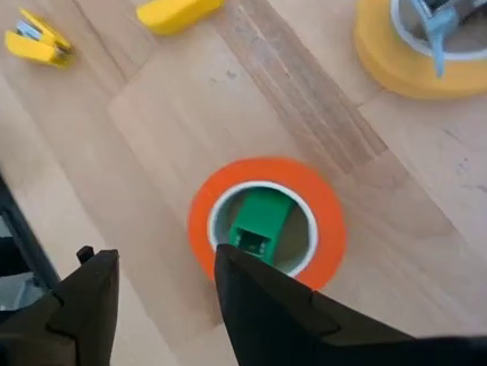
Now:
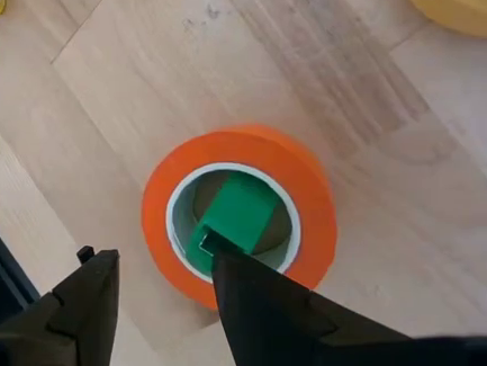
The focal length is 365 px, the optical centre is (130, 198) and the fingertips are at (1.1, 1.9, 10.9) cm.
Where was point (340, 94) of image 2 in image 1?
[323, 136]
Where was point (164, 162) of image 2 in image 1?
[206, 183]
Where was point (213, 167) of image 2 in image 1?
[245, 184]
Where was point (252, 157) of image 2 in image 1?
[275, 175]
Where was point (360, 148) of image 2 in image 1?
[340, 175]
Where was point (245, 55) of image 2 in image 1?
[255, 106]
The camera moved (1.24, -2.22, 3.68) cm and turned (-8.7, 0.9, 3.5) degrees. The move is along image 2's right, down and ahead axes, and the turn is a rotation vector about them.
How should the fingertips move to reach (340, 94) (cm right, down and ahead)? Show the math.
In image 1: (323, 136)
Lens distortion: small
With the camera's turn undone = (323, 136) rotated by (8.7, -0.9, -3.5) degrees = (317, 66)
Shift in y = 66 - 94 = -28 px
Pixels from centre = 66 - 198 = -132 px
Depth = (focal length × move down - pixels from centre × move ahead) / shift = (365 × (-2.22) - (-132) × 3.68) / (-28) = (-810.3 - (-485.76)) / (-28) = -324.54 / (-28) = 11.6 cm
Right of the camera = (x - centre x) × depth / focal length = (340 - 130) × 11.6 / 365 = 6.7 cm
Down from the camera = (y - centre y) × depth / focal length = (94 - 198) × 11.6 / 365 = -3.3 cm
From the fingertips = (right, down, depth) - fingertips = (6.7, -3.3, 11.6) - (1.1, 1.9, 10.9) = (5.6, -5.2, 0.7) cm
If I closed now, would that point be between the fingertips? no
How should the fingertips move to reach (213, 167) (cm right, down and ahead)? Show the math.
In image 1: (245, 184)
Lens distortion: small
With the camera's turn undone = (245, 184) rotated by (8.7, -0.9, -3.5) degrees = (238, 121)
Shift in y = 121 - 167 = -46 px
Pixels from centre = 121 - 198 = -77 px
Depth = (focal length × move down - pixels from centre × move ahead) / shift = (365 × (-2.22) - (-77) × 3.68) / (-46) = (-810.3 - (-283.36)) / (-46) = -526.94 / (-46) = 11.5 cm
Right of the camera = (x - centre x) × depth / focal length = (213 - 130) × 11.5 / 365 = 2.6 cm
Down from the camera = (y - centre y) × depth / focal length = (167 - 198) × 11.5 / 365 = -1.0 cm
From the fingertips = (right, down, depth) - fingertips = (2.6, -1.0, 11.5) - (1.1, 1.9, 10.9) = (1.5, -2.9, 0.6) cm
If I closed now, would that point be between the fingertips? no
